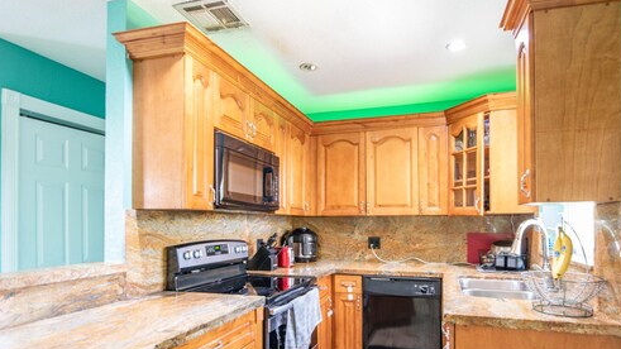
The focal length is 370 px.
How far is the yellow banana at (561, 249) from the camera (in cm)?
145.3
